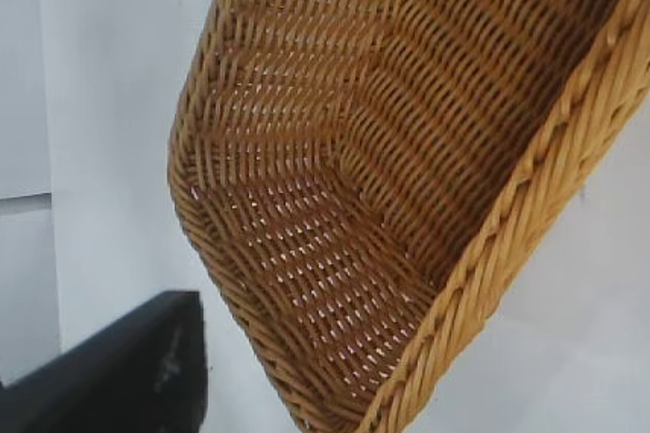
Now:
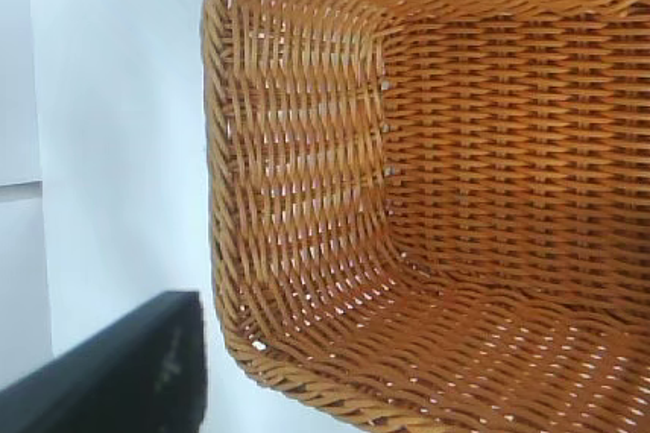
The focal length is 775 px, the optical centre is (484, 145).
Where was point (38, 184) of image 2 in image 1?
[48, 196]
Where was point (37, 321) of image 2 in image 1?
[45, 334]
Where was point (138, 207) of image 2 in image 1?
[145, 219]
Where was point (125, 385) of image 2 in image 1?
on the gripper
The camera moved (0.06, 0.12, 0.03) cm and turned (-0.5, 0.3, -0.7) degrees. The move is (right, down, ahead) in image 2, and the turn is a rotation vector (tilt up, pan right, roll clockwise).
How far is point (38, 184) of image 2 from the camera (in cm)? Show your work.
Same point in image 1: (48, 196)
Lens distortion: small
Corrected for the turn = (48, 196) rotated by (0.5, -0.3, 0.7) degrees = (42, 184)
Parallax in x = 42 - 38 = 4 px, too small to triangulate
Depth by eye ≈ 69.3 cm
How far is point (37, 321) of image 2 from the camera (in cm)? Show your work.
Same point in image 1: (45, 334)
Lens distortion: small
Corrected for the turn = (45, 334) rotated by (0.5, -0.3, 0.7) degrees = (38, 322)
Parallax in x = 38 - 37 = 1 px, too small to triangulate
Depth by eye ≈ 71.9 cm
